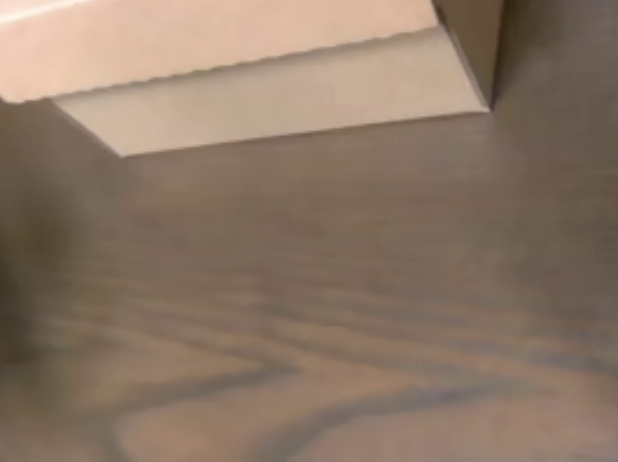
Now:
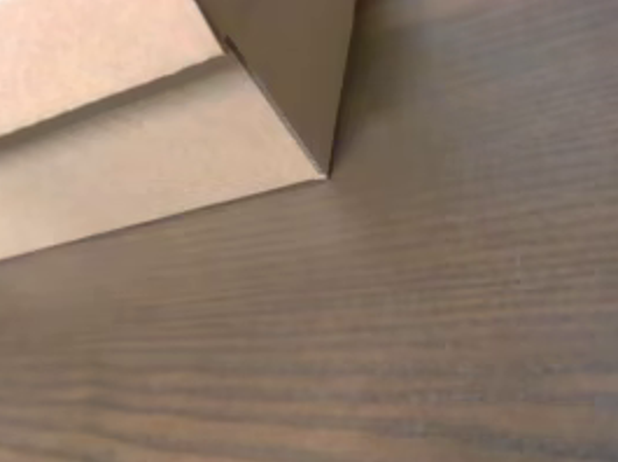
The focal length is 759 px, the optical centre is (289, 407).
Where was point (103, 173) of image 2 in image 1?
[276, 96]
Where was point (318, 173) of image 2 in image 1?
[482, 107]
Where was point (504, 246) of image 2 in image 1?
out of view
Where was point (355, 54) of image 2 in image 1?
out of view
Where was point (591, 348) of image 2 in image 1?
out of view
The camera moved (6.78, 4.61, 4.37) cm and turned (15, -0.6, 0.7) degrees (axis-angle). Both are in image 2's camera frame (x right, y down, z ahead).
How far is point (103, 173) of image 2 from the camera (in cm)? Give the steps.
In image 1: (276, 96)
Lens distortion: small
With the camera's turn undone = (276, 96) rotated by (-15, 0.6, -0.7) degrees = (282, 310)
Disparity in x = 282 - 103 = 179 px
Pixels from centre = 282 - 289 = -7 px
Depth = (focal length * move right - pixels from centre * move ahead) / disparity = (759 * 6.78 - (-7) * 4.37) / 179 = (5146.02 - (-30.59)) / 179 = 5176.61 / 179 = 28.9 cm
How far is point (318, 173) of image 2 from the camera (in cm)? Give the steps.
In image 1: (482, 107)
Lens distortion: small
With the camera's turn undone = (482, 107) rotated by (-15, 0.6, -0.7) degrees = (476, 317)
Disparity in x = 476 - 318 = 158 px
Pixels from centre = 476 - 289 = 187 px
Depth = (focal length * move right - pixels from centre * move ahead) / disparity = (759 * 6.78 - 187 * 4.37) / 158 = (5146.02 - 817.19) / 158 = 4328.83 / 158 = 27.4 cm
